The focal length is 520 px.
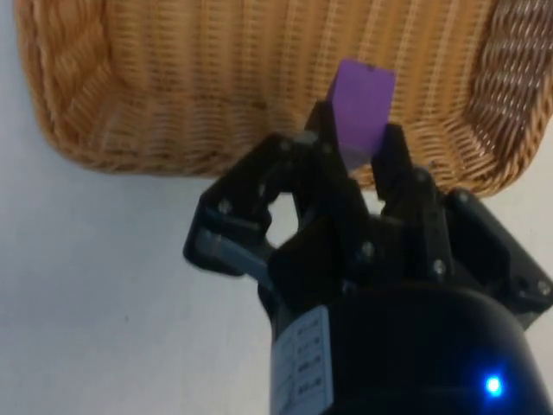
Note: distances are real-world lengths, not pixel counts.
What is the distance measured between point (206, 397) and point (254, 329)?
9.0 cm

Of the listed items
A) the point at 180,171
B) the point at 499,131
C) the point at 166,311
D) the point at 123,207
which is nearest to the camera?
the point at 180,171

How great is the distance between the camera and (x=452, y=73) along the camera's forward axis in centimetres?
34.4

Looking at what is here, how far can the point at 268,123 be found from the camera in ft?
1.11

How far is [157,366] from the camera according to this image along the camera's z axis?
0.46 m

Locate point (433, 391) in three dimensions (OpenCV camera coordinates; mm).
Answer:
(29, 33, 100)

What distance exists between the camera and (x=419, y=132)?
353 millimetres

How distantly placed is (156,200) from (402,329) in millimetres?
291

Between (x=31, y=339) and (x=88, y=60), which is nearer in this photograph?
(x=88, y=60)

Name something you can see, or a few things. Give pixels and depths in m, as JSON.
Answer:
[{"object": "purple block", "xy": [360, 110], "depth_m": 0.220}]

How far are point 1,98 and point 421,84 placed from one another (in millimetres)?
268

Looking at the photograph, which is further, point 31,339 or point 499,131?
point 31,339

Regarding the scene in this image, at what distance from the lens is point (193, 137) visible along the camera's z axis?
31.9 cm

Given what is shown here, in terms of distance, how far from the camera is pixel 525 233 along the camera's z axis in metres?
0.41

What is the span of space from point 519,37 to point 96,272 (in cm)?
33.2

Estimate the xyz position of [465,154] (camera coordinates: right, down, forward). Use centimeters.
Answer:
(12.1, -4.0, 34.3)

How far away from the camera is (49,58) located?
0.28 meters

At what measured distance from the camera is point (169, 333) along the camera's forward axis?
0.44m
